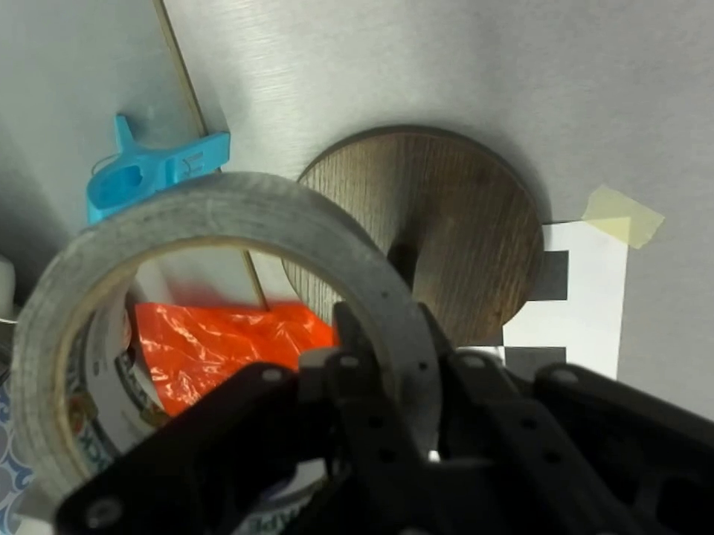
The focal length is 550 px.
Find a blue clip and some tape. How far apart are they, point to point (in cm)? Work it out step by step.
Blue clip: at (143, 172), depth ≈ 30.4 cm
Tape: at (616, 214), depth ≈ 32.0 cm
Difference across the image ≈ 27.4 cm
Depth difference = 32.0 - 30.4 = 1.6 cm
Distance = sqrt(difference across the image^2 + depth difference^2) = sqrt(27.4^2 + 1.6^2) = 27.4 cm
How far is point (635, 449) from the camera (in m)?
0.104
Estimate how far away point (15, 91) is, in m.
0.379
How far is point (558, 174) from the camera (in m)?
0.316
